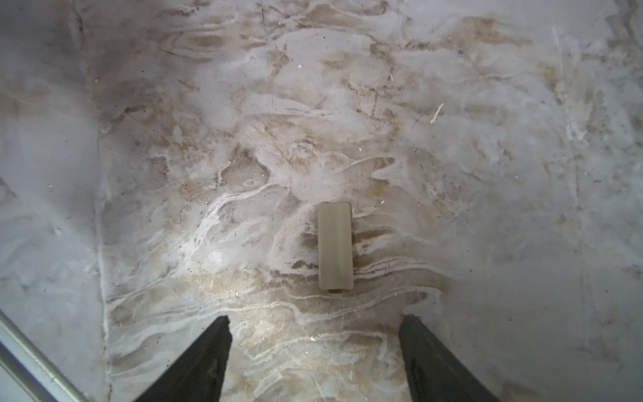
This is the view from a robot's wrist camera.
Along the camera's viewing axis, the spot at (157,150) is 16.8 cm out.
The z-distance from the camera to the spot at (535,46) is 17.8 cm.
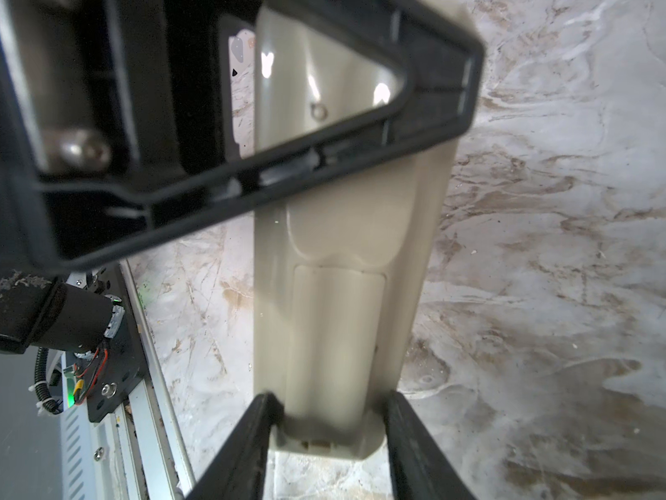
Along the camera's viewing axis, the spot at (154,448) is 24.6 cm out.
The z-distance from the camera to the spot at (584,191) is 19.8 cm.
